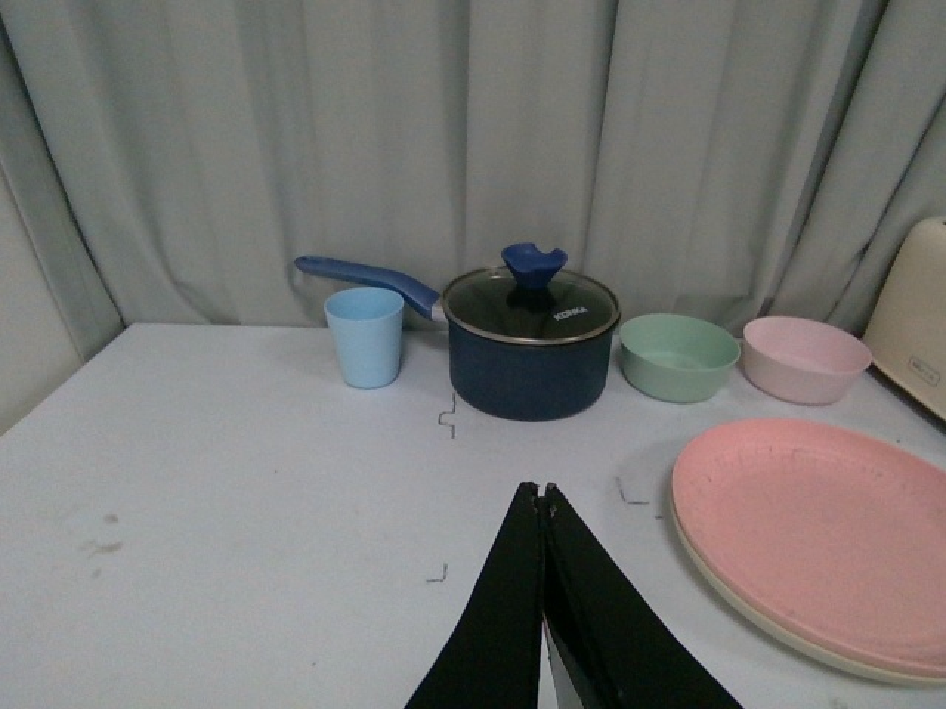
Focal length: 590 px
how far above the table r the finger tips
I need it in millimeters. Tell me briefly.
The tips are 263 mm up.
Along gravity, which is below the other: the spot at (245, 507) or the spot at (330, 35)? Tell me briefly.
The spot at (245, 507) is lower.
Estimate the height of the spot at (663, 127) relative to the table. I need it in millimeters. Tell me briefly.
It's 238 mm up.
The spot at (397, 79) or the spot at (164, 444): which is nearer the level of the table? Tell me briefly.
It's the spot at (164, 444).
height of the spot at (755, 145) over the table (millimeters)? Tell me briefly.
Its height is 221 mm.
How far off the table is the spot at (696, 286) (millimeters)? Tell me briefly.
Its height is 69 mm.
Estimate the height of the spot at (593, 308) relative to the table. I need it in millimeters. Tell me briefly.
It's 94 mm up.
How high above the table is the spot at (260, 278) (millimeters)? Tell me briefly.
It's 72 mm up.
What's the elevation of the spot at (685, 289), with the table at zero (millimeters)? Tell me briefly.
It's 65 mm up.
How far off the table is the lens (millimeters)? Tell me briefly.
It's 334 mm up.
